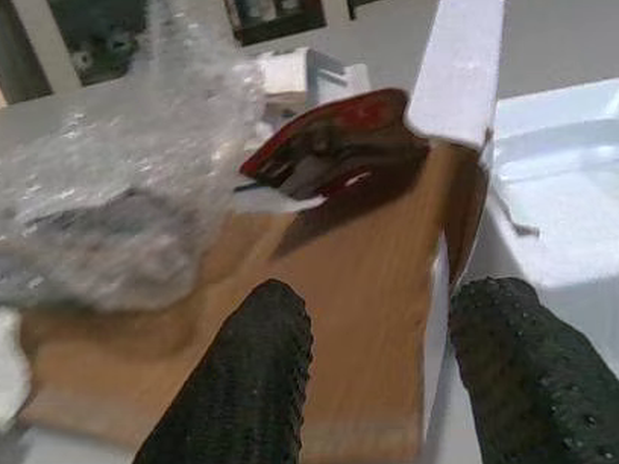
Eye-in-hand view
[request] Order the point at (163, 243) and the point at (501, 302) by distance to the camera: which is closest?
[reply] the point at (501, 302)
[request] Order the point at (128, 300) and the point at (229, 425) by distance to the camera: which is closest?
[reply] the point at (229, 425)
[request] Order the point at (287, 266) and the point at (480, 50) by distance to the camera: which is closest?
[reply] the point at (480, 50)
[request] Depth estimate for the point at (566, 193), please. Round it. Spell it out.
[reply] twenty-six centimetres
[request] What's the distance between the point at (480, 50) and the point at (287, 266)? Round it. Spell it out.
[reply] eleven centimetres
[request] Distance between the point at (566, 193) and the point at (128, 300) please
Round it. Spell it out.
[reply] nineteen centimetres
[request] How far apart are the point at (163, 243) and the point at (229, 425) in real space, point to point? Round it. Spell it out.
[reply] eighteen centimetres
